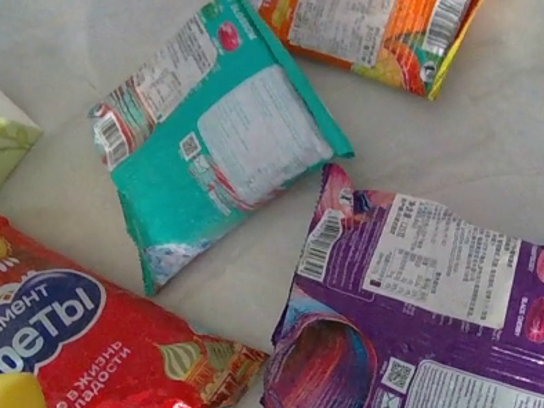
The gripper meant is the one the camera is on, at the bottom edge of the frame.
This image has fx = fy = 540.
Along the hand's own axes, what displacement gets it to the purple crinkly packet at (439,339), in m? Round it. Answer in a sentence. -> In the tool frame, the offset from the fingertips to the purple crinkly packet at (439,339) is 0.05 meters to the right, 0.08 meters down and 0.10 meters forward.
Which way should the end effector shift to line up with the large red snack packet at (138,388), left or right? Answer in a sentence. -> Compared with the jaws, the large red snack packet at (138,388) is off to the left.
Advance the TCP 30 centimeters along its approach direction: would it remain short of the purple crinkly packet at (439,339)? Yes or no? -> No.
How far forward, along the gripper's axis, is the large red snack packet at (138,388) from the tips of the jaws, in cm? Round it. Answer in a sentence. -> Depth-wise, along the approach, the large red snack packet at (138,388) lies in front of the fingers by 12 centimeters.
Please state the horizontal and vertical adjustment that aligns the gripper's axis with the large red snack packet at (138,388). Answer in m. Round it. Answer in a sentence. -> To center the large red snack packet at (138,388) on the tool axis, the gripper moves 0.08 meters to the left and 0.13 meters down.
